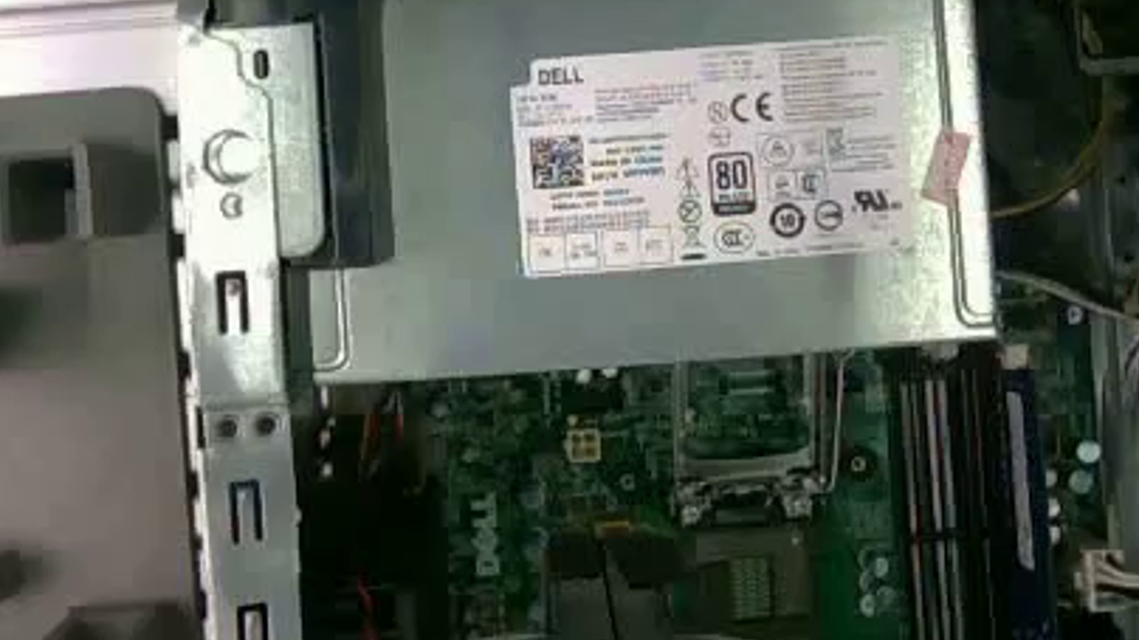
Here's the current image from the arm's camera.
Prompt: The length of the white sticker at (711,156) is what, in centimeters? Roughly is fine. Digits only.
Response: 8

Prompt: Would you say the white sticker at (711,156) is wider than 3 centimeters? Write 1 for yes and 0 for no.
Response: 1

Prompt: Distance of the white sticker at (711,156) from the lens, in centimeters? Roughly is fine. Digits only.
Response: 22

